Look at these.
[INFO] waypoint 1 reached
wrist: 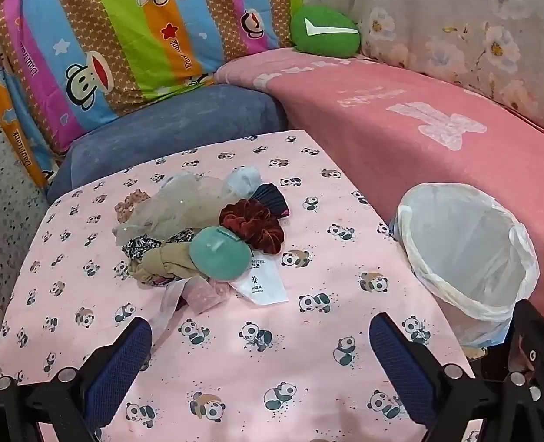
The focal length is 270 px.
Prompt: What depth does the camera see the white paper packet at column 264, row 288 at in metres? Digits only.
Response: 0.295

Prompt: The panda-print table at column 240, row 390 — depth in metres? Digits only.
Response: 0.221

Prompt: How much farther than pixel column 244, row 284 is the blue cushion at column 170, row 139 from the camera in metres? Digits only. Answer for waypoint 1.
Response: 0.417

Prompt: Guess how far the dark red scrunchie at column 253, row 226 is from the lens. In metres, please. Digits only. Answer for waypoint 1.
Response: 0.313

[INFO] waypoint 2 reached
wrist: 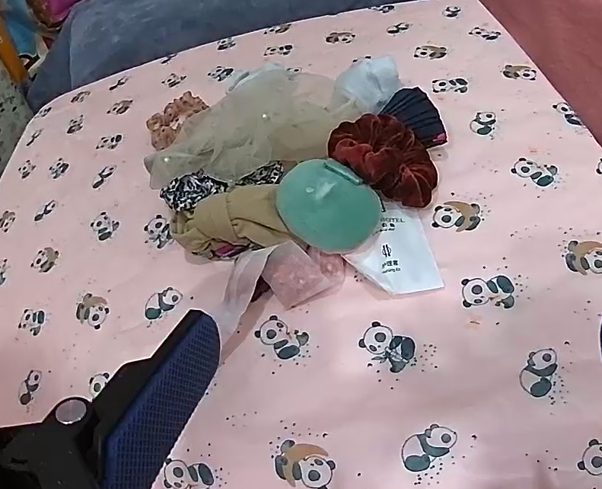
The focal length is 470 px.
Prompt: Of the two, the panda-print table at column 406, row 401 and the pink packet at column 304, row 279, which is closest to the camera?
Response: panda-print table

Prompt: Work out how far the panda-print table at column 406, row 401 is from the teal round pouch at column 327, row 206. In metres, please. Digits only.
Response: 0.133

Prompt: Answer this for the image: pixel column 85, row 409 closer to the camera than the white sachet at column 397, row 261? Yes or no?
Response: yes

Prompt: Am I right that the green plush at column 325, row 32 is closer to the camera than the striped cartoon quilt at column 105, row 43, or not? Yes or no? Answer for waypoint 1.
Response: no

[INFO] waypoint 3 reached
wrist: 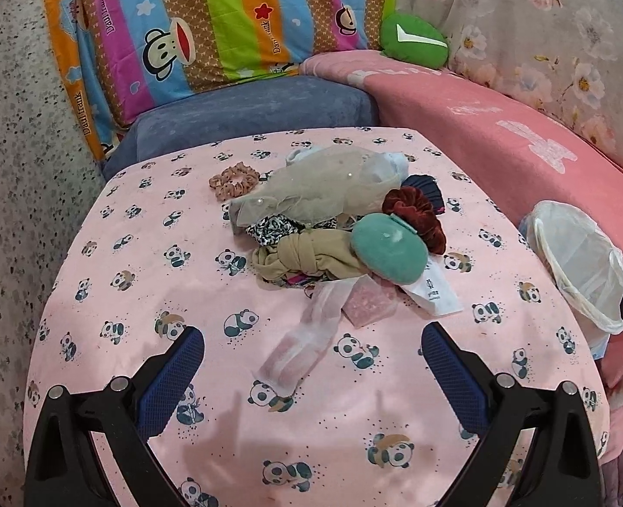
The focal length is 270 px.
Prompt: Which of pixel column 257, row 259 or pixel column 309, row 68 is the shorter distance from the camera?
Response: pixel column 257, row 259

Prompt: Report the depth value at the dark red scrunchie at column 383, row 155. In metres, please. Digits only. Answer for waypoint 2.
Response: 0.313

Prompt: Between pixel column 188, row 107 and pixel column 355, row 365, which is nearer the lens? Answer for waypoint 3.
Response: pixel column 355, row 365

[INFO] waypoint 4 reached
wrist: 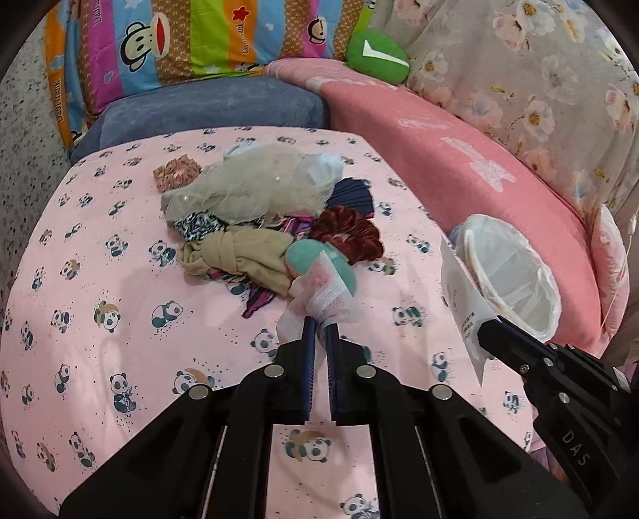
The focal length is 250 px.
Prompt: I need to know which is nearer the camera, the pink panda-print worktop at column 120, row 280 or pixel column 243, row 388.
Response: pixel column 243, row 388

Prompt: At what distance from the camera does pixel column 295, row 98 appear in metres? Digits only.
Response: 0.662

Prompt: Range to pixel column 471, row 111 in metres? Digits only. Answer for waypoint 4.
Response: 0.854

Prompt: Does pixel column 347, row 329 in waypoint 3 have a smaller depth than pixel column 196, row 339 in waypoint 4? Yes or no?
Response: no

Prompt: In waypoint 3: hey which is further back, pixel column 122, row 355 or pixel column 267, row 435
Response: pixel column 122, row 355

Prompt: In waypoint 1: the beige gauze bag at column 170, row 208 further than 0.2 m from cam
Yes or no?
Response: yes

